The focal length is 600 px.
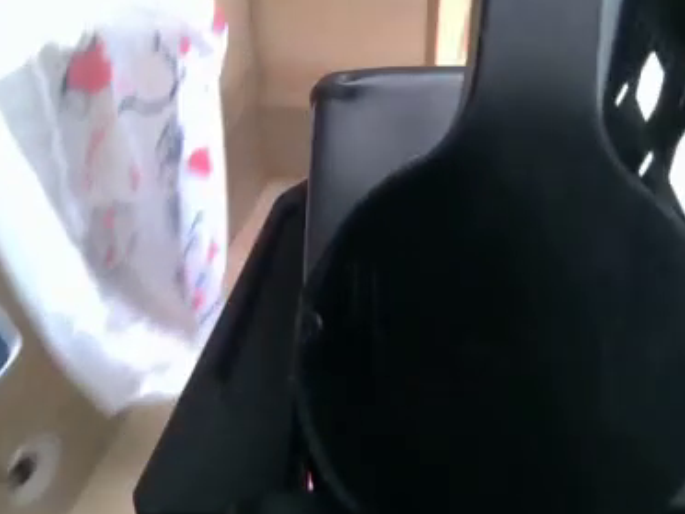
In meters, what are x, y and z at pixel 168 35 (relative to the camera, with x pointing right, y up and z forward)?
(-0.128, 0.164, 0.442)

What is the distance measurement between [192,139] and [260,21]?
42.4cm

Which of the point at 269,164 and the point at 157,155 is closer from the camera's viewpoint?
the point at 157,155

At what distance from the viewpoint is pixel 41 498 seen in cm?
53.3

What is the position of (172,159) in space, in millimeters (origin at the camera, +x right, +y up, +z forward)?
(-139, 80, 495)

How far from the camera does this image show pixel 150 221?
1.698 feet

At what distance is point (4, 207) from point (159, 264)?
0.596 ft

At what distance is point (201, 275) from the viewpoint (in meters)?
0.517

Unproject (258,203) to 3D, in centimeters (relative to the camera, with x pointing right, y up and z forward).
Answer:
(-13.2, 8.5, 95.6)

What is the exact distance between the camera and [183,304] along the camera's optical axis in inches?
20.70

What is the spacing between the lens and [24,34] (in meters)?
0.344

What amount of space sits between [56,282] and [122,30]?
0.186 m

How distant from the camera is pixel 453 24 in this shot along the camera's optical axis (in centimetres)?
81.6

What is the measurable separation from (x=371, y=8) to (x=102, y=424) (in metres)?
0.608

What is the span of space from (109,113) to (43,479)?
0.320 m

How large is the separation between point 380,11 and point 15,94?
0.517 meters

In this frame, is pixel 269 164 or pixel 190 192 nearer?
pixel 190 192

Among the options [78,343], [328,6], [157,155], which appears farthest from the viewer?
[328,6]

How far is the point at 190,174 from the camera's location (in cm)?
50.0

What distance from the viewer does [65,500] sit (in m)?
0.568

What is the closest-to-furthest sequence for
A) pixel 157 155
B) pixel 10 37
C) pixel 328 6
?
pixel 10 37
pixel 157 155
pixel 328 6

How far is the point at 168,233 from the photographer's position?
1.686ft

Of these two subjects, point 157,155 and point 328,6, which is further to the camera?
point 328,6
